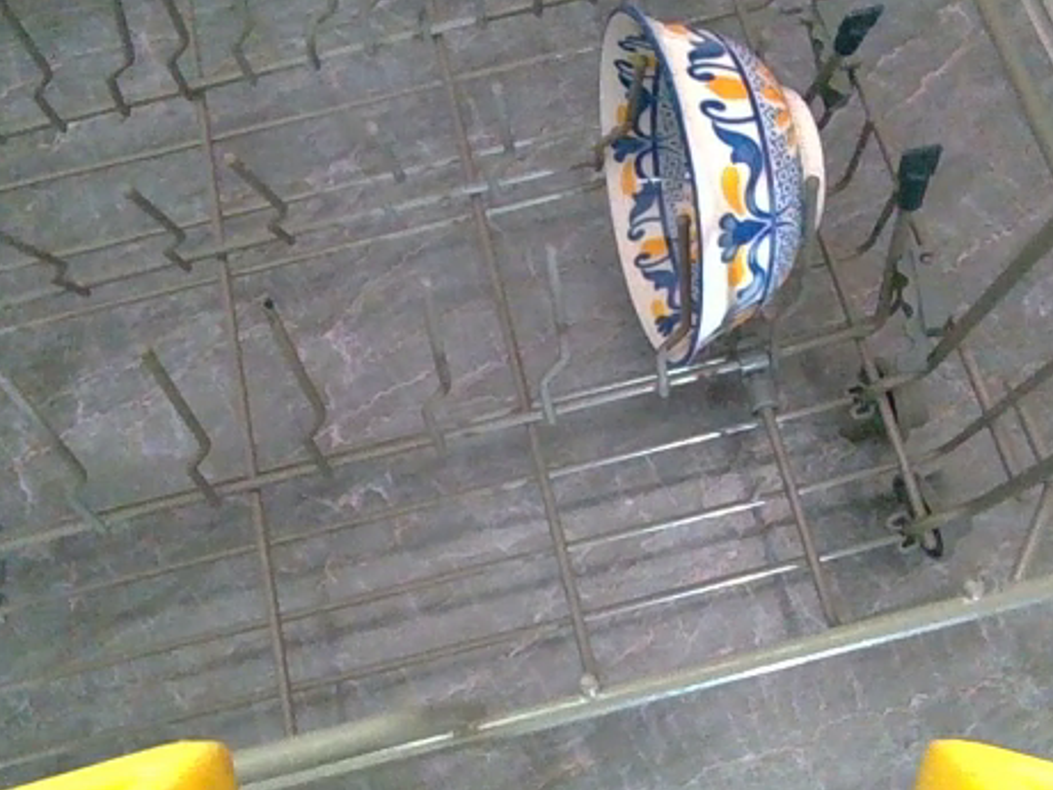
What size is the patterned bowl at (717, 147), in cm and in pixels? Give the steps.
Physical size ≈ 9.2 cm
Edges: (700, 27), (730, 326)
Size in pixels = √((730 - 700)² + (326 - 27)²) = 301 px
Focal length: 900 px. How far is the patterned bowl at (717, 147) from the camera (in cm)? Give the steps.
Distance from the camera = focal length × physical size / size in pixels = 900 × 9.2 / 301 = 27.5 cm
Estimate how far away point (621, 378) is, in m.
0.38
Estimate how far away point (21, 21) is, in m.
0.46
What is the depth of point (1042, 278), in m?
0.39
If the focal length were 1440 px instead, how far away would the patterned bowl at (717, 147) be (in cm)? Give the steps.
Distance from the camera = focal length × physical size / size in pixels = 1440 × 9.2 / 301 = 44.0 cm
